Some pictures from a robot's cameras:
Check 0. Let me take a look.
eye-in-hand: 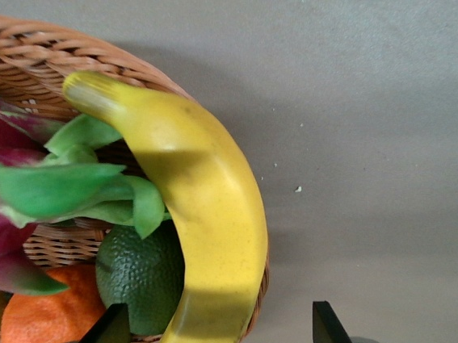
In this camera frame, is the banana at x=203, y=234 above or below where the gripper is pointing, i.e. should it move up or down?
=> up
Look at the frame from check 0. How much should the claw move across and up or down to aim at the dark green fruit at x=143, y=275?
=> 4.4 centimetres left, 1.3 centimetres up
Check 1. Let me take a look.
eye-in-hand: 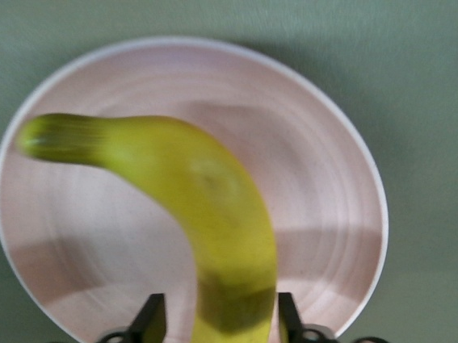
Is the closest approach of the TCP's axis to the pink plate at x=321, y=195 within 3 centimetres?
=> no
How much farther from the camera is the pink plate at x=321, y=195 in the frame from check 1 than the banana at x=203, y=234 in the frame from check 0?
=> 4.1 centimetres
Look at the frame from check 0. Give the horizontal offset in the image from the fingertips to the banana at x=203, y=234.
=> 0.5 centimetres left
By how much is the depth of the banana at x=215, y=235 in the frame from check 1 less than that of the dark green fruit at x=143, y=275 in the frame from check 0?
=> 4.8 centimetres
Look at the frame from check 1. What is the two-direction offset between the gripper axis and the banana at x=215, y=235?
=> 0.0 centimetres left, 4.7 centimetres up
